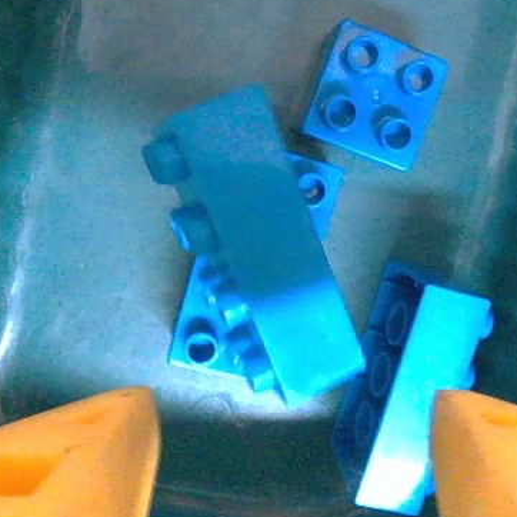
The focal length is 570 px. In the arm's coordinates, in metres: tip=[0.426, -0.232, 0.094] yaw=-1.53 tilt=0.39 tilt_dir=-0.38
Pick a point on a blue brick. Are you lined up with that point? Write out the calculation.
Blue brick: pixel (377, 92)
Going straight down, the gripper lands at: (246, 294)
Offset right in the image ≈ 0.033 m
Offset up in the image ≈ 0.060 m
Image right, in the arm's axes = (cos(yaw), sin(yaw)) = (cos(-1.53), sin(-1.53)) = (0.041, -0.999)
Image up, in the arm's axes = (-sin(yaw), cos(yaw)) = (0.999, 0.041)
Move = offset right · image right + offset up · image up = 0.033 · (0.041, -0.999) + 0.060 · (0.999, 0.041) = (0.061, -0.031) m
Target = tip + move = (0.426, -0.232) + (0.061, -0.031) = (0.487, -0.263) m
Length of the move = √(0.061² + (-0.031)²) = 0.068 m
Lined up (within 0.02 m)? 0.068 ≥ 0.02, so no
